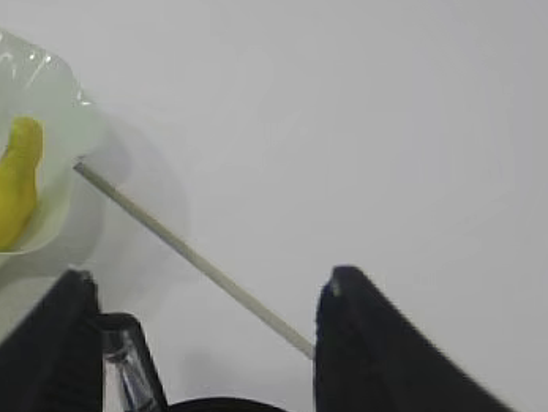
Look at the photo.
Operator: What distance is pixel (x=248, y=201) from the camera at? Tell me briefly.
Robot: The camera is 0.433 m from pixel (x=248, y=201).
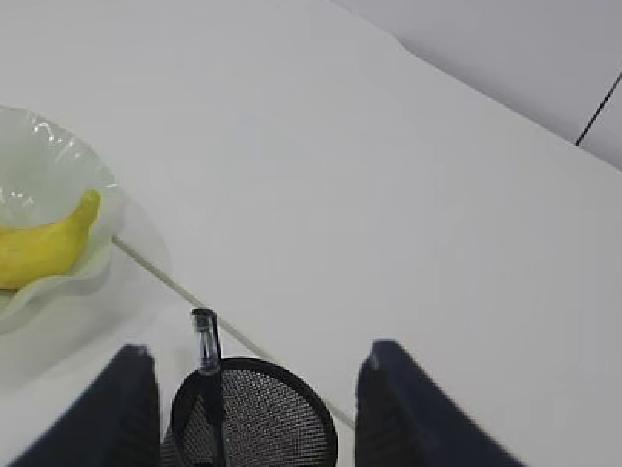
Operator: What distance is pixel (x=287, y=415) from the camera at? Tell me briefly.
Robot: The camera is 0.400 m from pixel (x=287, y=415).
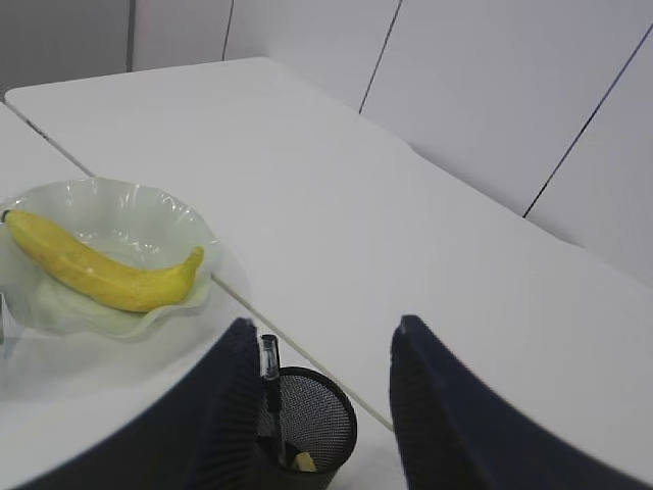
Operator: What distance is the pen holder at pixel (x=306, y=419) from the camera at? Tell me briefly.
Robot: The camera is 0.406 m from the pen holder at pixel (x=306, y=419).
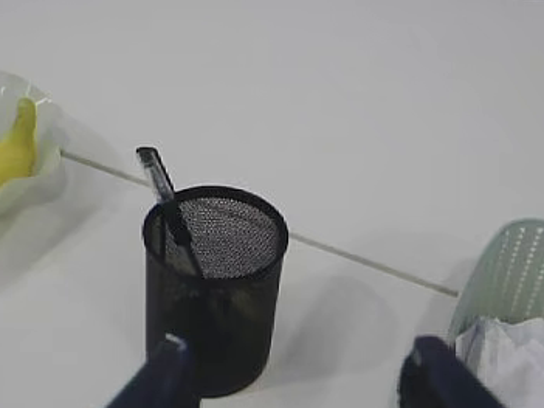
Operator: What distance is pixel (x=24, y=84) from the camera at? Tell me briefly.
Robot: The camera is 0.625 m from pixel (x=24, y=84).
